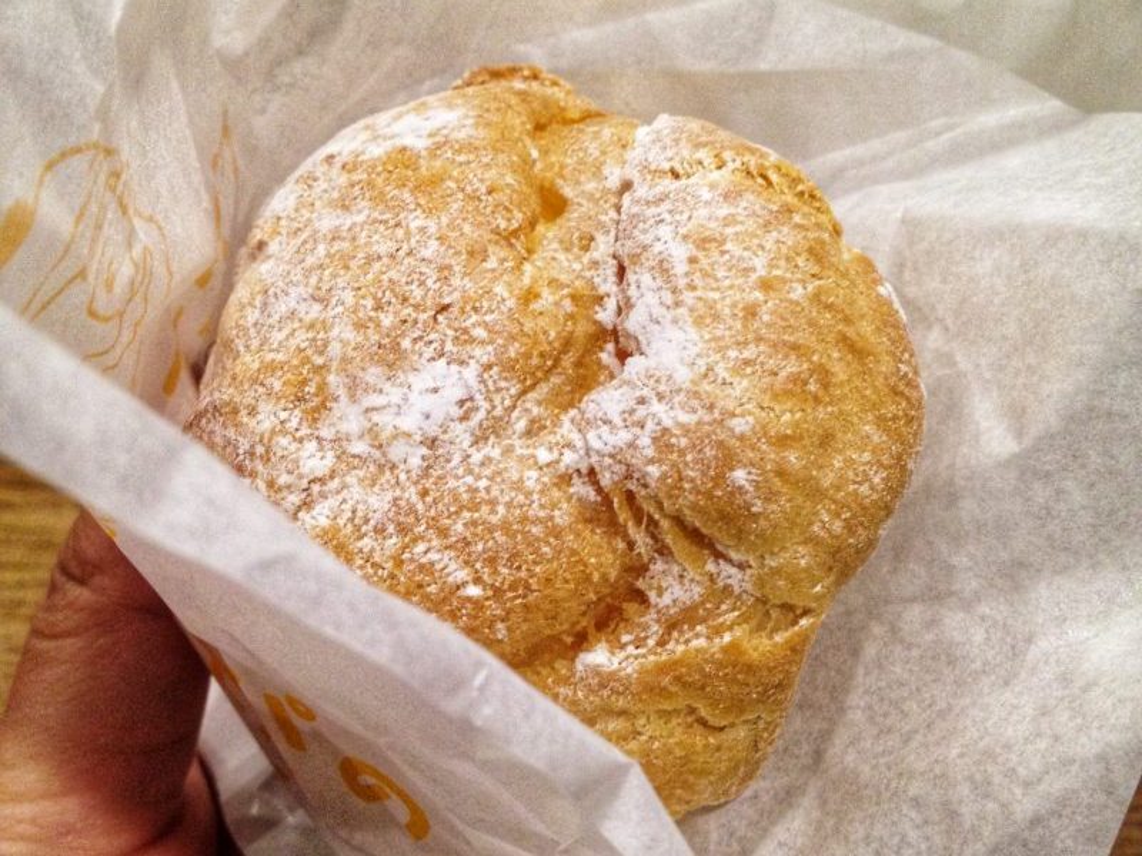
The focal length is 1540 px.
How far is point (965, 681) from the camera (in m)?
0.212
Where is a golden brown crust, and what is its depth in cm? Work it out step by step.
Position in the image: (577, 404)
Edges: (297, 176), (822, 604)
Apparent size = √((822 - 297)² + (604 - 176)²) = 677 px
True size ≈ 8.5 cm
Depth = focal length × true size / apparent size = 1540 × 8.5 / 677 = 19.3 cm
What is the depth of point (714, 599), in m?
0.191
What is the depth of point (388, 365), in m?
0.194
